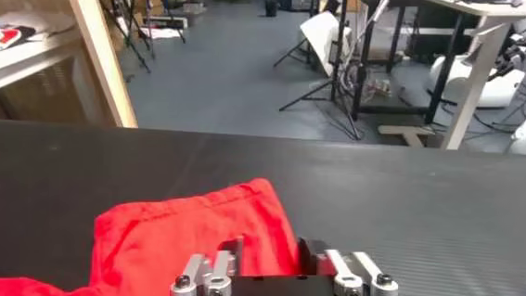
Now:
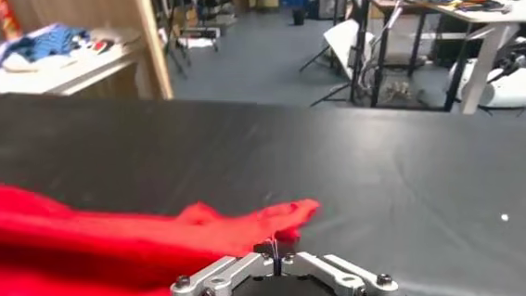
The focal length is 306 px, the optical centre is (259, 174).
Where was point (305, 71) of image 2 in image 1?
[280, 66]
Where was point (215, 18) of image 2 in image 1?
[182, 6]
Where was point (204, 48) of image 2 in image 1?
[170, 39]
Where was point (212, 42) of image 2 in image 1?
[179, 33]
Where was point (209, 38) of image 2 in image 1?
[175, 28]
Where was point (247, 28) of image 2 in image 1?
[216, 18]
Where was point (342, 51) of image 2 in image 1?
[319, 45]
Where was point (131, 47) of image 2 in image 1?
[61, 39]
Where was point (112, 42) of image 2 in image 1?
[31, 31]
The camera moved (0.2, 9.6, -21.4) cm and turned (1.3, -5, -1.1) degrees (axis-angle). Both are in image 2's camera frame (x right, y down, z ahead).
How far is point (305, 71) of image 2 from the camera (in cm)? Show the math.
Match in image 1: (280, 66)
Lens distortion: small
Corrected for the turn = (280, 66) rotated by (-1.3, 5, 1.1) degrees = (309, 73)
Disparity in x = 309 - 305 = 4 px, too small to triangulate
Estimated depth: about 324.9 cm
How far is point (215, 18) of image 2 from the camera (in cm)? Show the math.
Match in image 1: (182, 6)
Lens distortion: small
Corrected for the turn = (182, 6) rotated by (-1.3, 5, 1.1) degrees = (214, 17)
Disparity in x = 214 - 215 = -1 px, too small to triangulate
Estimated depth: about 542.6 cm
